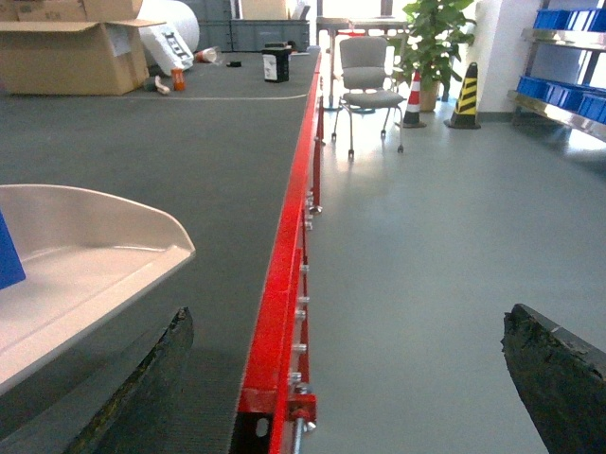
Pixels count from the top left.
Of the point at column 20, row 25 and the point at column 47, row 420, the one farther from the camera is the point at column 20, row 25.
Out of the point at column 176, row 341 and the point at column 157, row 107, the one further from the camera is the point at column 157, row 107.
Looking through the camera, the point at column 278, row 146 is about 918 millimetres away.
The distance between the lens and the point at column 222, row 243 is 540 millimetres.
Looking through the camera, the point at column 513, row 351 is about 94 millimetres away.
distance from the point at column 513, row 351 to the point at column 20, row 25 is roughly 1767 millimetres
